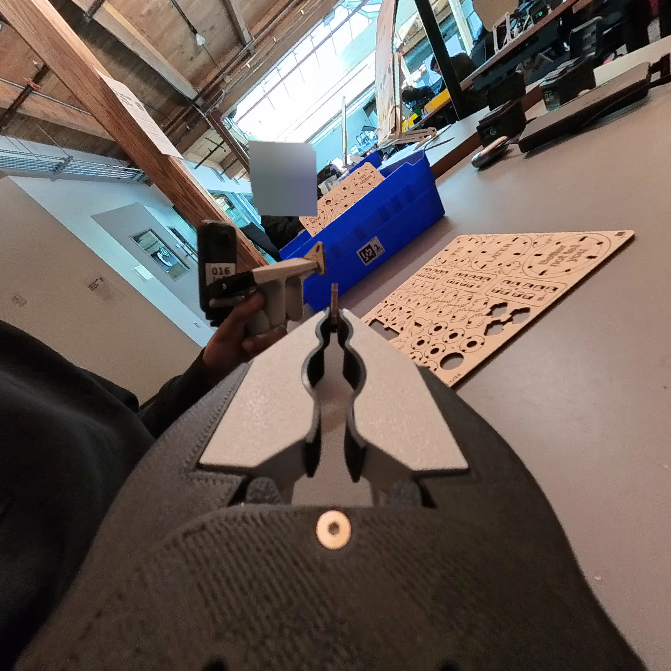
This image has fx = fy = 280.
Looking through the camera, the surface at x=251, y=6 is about 4.23 metres away.
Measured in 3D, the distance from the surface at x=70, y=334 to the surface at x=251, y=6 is 5.42 metres.
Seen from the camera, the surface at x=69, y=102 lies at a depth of 3.45 metres.
